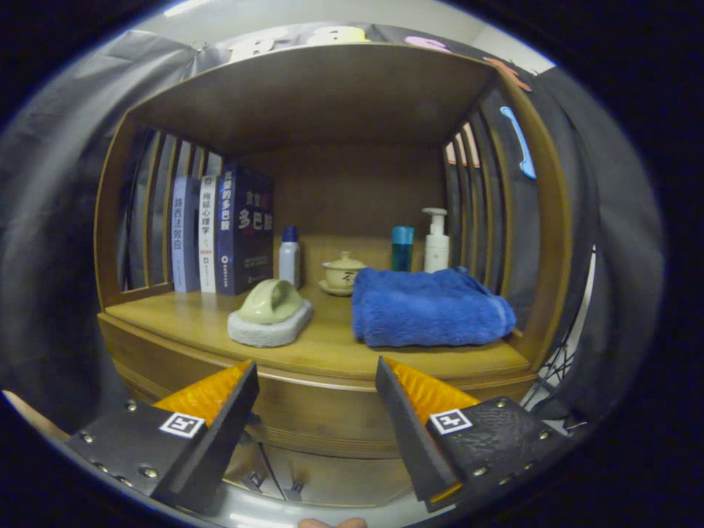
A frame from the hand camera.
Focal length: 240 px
What is the depth value of the lidded tea bowl near [343, 273]? A rough figure will do. -> It's 0.41 m away.
What's the range from the camera to the pale green cup near [272, 301]? A rough figure will do. -> Looks like 0.23 m.
What's the depth to the pump bottle near [435, 242]? A rough figure will do. -> Somewhere near 0.41 m.
